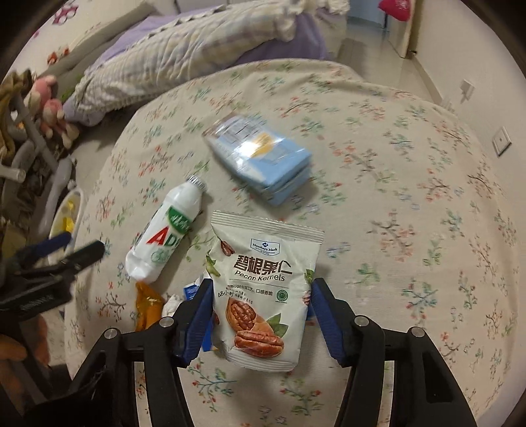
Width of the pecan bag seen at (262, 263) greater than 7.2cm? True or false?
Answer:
False.
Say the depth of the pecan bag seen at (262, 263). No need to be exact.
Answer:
0.12m.
